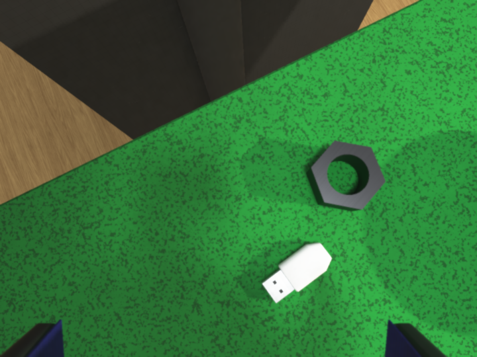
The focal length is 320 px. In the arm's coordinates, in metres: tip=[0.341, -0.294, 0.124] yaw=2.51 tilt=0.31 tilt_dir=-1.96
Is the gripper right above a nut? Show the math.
Nut: pixel (362, 168)
Spot straight below the gripper: (239, 287)
Gap right in the image ≈ 0.063 m
Gap up in the image ≈ 0.062 m
Image right, in the arm's axes = (cos(yaw), sin(yaw)) = (cos(2.51), sin(2.51)) = (-0.807, 0.590)
Image up, in the arm's axes = (-sin(yaw), cos(yaw)) = (-0.590, -0.807)
Move = gap right · image right + gap up · image up = 0.063 · (-0.807, 0.590) + 0.062 · (-0.590, -0.807) = (-0.087, -0.013) m
Goal = tip + move = (0.341, -0.294) + (-0.087, -0.013) = (0.254, -0.307) m
Distance to move = √((-0.087)² + (-0.013)²) = 0.088 m
Lined up (within 0.02 m)? 0.088 ≥ 0.02, so no
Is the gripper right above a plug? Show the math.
Plug: pixel (297, 271)
Spot straight below the gripper: (239, 287)
Gap right in the image ≈ 0.029 m
Gap up in the image ≈ 0.010 m
Image right, in the arm's axes = (cos(yaw), sin(yaw)) = (cos(2.51), sin(2.51)) = (-0.807, 0.590)
Image up, in the arm's axes = (-sin(yaw), cos(yaw)) = (-0.590, -0.807)
Move = gap right · image right + gap up · image up = 0.029 · (-0.807, 0.590) + 0.010 · (-0.590, -0.807) = (-0.029, 0.009) m
Goal = tip + move = (0.341, -0.294) + (-0.029, 0.009) = (0.312, -0.285) m
Distance to move = √((-0.029)² + 0.009²) = 0.030 m
Lined up (within 0.02 m)? 0.030 ≥ 0.02, so no
